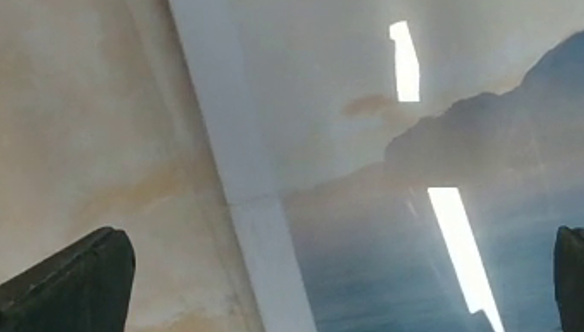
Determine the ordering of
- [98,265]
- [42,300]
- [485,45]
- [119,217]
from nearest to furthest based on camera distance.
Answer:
[42,300] < [98,265] < [485,45] < [119,217]

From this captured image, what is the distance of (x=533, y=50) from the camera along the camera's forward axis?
0.226m

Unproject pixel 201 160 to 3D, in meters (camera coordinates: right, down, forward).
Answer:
(-0.029, -0.002, 0.244)

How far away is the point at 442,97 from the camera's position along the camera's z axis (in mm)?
232

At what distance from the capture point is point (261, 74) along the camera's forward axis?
235 millimetres

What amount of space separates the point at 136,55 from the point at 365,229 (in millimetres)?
92

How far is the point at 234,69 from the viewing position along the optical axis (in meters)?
0.235

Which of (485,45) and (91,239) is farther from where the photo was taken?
(485,45)

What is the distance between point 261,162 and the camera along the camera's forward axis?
9.52 inches

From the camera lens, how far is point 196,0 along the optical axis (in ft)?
0.759

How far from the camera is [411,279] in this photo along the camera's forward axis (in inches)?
9.71

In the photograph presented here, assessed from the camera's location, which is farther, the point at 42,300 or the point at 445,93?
the point at 445,93

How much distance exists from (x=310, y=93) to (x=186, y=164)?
0.047m

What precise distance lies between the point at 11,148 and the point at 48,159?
1.3 cm

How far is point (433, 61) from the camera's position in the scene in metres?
0.230

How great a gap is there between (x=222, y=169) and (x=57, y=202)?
0.185 feet

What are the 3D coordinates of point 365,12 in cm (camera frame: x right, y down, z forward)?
(2.3, -4.7, 22.8)

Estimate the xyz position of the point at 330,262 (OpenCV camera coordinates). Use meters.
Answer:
(0.013, 0.032, 0.248)

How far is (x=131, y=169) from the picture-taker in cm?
24.6

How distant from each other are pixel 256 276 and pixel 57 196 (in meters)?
0.071

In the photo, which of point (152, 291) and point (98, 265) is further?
point (152, 291)

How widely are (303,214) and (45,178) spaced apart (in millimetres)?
85

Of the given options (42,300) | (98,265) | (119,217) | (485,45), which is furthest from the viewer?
(119,217)
